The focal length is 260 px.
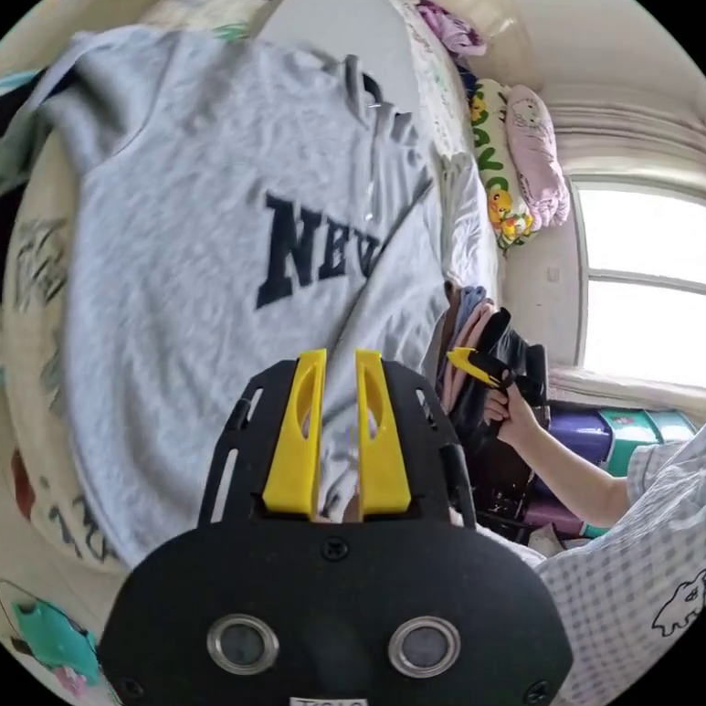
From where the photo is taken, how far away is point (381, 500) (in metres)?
0.062

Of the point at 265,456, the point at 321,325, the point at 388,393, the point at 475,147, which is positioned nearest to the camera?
the point at 265,456

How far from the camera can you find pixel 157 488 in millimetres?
142

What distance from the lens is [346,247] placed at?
0.270 metres

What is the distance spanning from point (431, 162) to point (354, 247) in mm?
402

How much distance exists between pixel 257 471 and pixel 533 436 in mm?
405

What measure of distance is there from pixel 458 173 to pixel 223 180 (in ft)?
1.907

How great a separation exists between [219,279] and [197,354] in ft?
0.193

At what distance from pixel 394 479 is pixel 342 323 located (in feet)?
0.726

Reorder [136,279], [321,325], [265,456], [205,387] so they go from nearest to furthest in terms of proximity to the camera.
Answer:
[265,456] < [136,279] < [205,387] < [321,325]

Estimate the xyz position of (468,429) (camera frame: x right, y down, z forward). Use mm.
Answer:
(269, 177, 543)

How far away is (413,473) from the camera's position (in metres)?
0.068

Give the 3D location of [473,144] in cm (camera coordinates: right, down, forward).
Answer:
(53.2, -88.9, 80.8)

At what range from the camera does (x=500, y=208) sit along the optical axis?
0.896 meters

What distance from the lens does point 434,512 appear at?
0.058m

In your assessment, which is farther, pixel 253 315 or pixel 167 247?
pixel 253 315

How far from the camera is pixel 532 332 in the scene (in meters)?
1.276

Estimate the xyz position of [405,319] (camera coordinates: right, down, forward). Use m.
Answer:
(0.078, -0.049, 0.367)

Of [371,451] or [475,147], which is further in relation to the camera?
[475,147]

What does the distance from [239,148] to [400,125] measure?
30.7 centimetres

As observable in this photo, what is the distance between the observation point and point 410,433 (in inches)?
3.16

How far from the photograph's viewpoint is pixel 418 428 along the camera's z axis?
82 mm

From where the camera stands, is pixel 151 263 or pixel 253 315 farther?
pixel 253 315
